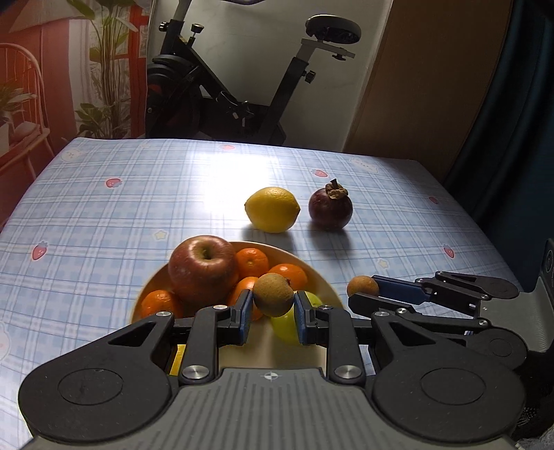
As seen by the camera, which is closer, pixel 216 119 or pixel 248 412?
pixel 248 412

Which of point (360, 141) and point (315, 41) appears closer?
point (360, 141)

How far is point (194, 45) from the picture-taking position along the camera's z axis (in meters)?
1.033

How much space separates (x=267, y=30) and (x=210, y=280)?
125.2 cm

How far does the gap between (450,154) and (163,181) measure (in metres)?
0.711

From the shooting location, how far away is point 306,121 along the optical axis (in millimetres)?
1258

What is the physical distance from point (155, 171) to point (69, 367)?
37.6 cm

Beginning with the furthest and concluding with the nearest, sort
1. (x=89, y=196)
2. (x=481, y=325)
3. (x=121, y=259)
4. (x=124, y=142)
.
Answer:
(x=124, y=142), (x=89, y=196), (x=121, y=259), (x=481, y=325)

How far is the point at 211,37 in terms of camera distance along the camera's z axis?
100.4 centimetres

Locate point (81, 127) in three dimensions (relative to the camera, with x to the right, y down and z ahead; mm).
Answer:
(-662, -375, 664)

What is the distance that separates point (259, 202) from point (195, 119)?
0.957 m

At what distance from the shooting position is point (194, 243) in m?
0.212

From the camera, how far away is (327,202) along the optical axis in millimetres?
314

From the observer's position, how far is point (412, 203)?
445 mm

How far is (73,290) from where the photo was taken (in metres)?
0.211

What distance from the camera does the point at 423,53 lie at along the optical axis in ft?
1.407

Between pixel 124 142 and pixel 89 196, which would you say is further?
pixel 124 142

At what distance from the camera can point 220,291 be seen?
20.5cm

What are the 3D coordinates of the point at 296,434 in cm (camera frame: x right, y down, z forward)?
(0.5, 4.1, 4.1)

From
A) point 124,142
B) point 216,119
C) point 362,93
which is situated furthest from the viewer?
point 216,119

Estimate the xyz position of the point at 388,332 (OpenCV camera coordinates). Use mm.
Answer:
(40, 33, 78)

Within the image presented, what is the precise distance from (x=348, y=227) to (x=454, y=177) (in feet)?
1.631

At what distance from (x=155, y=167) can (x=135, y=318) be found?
278 millimetres
